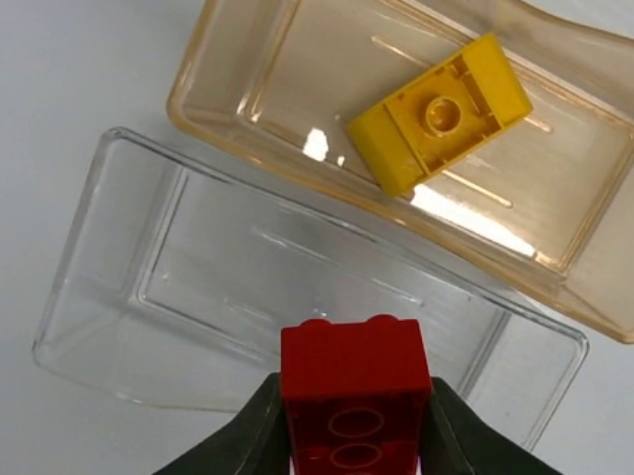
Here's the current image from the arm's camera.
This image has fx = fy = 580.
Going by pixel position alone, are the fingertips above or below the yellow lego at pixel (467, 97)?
below
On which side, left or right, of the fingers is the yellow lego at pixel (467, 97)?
right
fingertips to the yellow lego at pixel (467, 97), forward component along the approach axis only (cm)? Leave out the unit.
10.7
